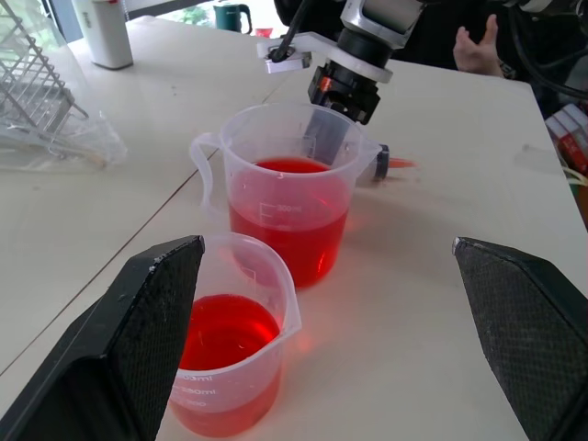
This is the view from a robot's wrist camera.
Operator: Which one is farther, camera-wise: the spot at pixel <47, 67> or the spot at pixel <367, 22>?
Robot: the spot at pixel <47, 67>
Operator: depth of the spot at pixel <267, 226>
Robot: ~23.6 centimetres
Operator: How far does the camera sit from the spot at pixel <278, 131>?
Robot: ~27.4 centimetres
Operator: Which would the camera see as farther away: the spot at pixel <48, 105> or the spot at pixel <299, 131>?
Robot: the spot at pixel <48, 105>
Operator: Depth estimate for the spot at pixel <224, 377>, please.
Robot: ~14.6 centimetres
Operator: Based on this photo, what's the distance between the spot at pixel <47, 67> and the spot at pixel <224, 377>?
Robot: ~35.4 centimetres
